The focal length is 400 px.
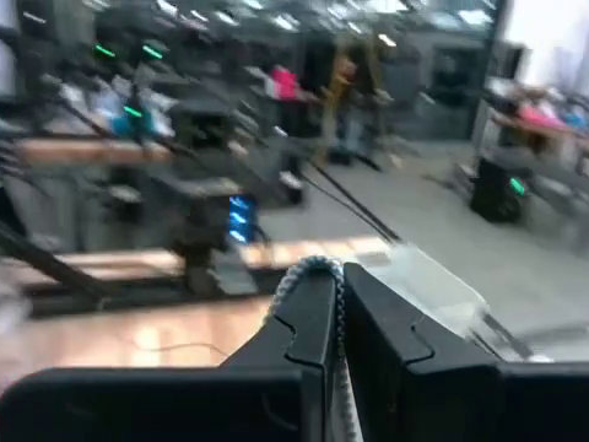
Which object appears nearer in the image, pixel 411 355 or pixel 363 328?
pixel 411 355

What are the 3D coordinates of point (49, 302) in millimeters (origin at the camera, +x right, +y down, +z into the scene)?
(-342, 114, 567)

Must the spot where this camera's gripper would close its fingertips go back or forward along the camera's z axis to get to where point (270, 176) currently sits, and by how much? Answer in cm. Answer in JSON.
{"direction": "forward", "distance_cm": 29.7}

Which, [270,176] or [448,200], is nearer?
[270,176]

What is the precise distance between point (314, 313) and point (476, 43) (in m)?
5.456

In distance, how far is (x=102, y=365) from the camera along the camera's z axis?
490 mm

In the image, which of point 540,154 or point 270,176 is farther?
point 540,154

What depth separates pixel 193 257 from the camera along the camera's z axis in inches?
23.59

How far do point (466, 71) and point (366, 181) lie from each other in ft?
6.490

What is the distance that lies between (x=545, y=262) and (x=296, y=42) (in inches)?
123.83

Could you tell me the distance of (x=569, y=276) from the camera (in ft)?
8.383

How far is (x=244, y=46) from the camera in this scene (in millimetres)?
4046

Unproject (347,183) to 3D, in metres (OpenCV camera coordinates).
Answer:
(0.550, -0.384, 4.086)

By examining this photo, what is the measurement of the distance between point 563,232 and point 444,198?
1.065m

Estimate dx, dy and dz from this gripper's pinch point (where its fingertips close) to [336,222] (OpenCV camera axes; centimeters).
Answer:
(31.7, -0.4, 299.1)

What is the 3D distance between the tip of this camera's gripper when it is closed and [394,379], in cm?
4.7

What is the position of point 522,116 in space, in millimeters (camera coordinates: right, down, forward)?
(1992, -917, 3405)

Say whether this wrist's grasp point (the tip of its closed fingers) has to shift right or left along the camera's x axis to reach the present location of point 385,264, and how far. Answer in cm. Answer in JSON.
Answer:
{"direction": "right", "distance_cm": 14.1}

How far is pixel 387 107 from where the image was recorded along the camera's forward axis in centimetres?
471.8

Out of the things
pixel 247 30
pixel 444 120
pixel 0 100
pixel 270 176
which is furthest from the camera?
pixel 444 120

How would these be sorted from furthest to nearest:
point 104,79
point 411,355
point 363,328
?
point 104,79 > point 363,328 > point 411,355

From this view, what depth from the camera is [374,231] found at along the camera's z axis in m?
3.007

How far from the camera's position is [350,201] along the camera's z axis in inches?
141.31

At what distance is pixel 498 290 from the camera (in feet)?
7.724

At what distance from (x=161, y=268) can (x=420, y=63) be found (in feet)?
15.538

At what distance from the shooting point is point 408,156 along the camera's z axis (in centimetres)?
511.6

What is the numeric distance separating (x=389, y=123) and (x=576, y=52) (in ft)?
6.364
